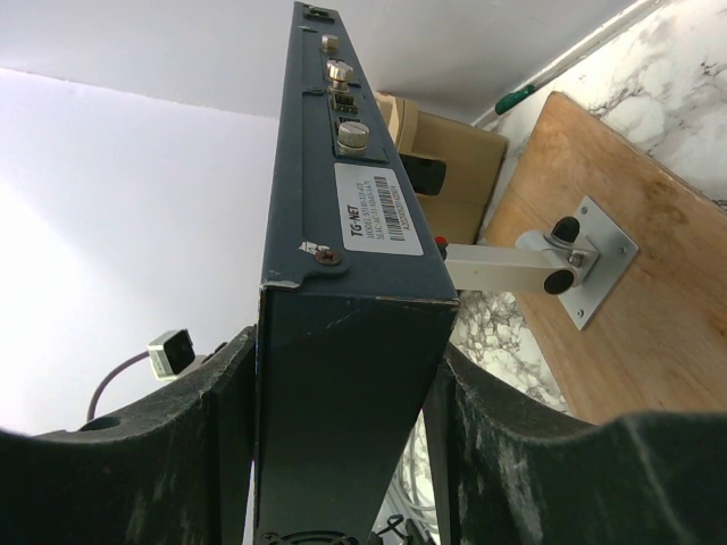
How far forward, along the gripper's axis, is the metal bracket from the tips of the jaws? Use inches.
7.7 in.
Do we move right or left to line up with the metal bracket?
Right.
